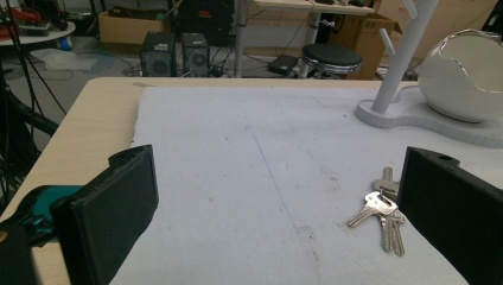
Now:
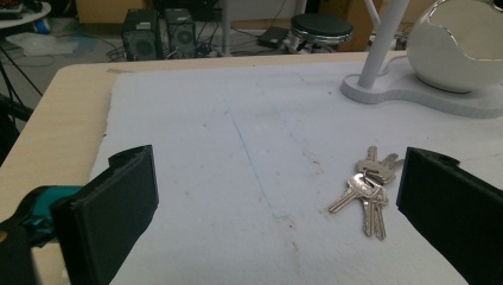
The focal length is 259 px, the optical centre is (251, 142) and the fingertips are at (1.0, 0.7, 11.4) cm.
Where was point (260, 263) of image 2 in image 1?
[282, 269]
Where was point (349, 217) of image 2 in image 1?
[367, 232]
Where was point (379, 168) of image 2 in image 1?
[395, 187]
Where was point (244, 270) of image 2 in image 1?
[267, 275]
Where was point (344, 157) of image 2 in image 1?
[361, 175]
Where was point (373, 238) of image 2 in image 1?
[391, 253]
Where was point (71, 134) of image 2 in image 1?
[100, 140]
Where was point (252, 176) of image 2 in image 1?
[272, 187]
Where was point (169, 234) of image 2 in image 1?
[194, 237]
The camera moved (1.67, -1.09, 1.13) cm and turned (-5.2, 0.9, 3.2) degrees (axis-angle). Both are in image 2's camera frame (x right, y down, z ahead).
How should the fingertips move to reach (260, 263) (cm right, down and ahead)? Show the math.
In image 1: (282, 269)
Lens distortion: small
With the camera's turn undone = (282, 269) rotated by (5.2, -0.9, -3.2) degrees = (283, 239)
Disparity in y = 239 - 263 = -24 px
Pixels from centre = 239 - 142 = 97 px
Depth = (focal length · move down - pixels from centre · move ahead) / disparity = (259 · (-1.09) - 97 · 1.13) / (-24) = (-282.31 - 109.61) / (-24) = -391.92 / (-24) = 16.3 cm
Right of the camera = (x - centre x) · depth / focal length = (260 - 251) · 16.3 / 259 = 0.6 cm
Down from the camera = (y - centre y) · depth / focal length = (263 - 142) · 16.3 / 259 = 7.6 cm
From the fingertips = (right, down, depth) - fingertips = (0.6, 7.6, 16.3) - (1.0, 0.7, 11.4) = (-0.4, 6.9, 4.9) cm
Between the fingers? no
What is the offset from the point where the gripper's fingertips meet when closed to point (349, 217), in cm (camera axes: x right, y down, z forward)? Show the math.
In image 1: (367, 232)
Lens distortion: small
With the camera's turn undone = (367, 232) rotated by (5.2, -0.9, -3.2) degrees = (363, 200)
Disparity in y = 200 - 217 = -17 px
Pixels from centre = 200 - 142 = 58 px
Depth = (focal length · move down - pixels from centre · move ahead) / disparity = (259 · (-1.09) - 58 · 1.13) / (-17) = (-282.31 - 65.54) / (-17) = -347.85 / (-17) = 20.5 cm
Right of the camera = (x - centre x) · depth / focal length = (349 - 251) · 20.5 / 259 = 7.8 cm
Down from the camera = (y - centre y) · depth / focal length = (217 - 142) · 20.5 / 259 = 5.9 cm
From the fingertips = (right, down, depth) - fingertips = (7.8, 5.9, 20.5) - (1.0, 0.7, 11.4) = (6.8, 5.2, 9.1) cm
Between the fingers? no
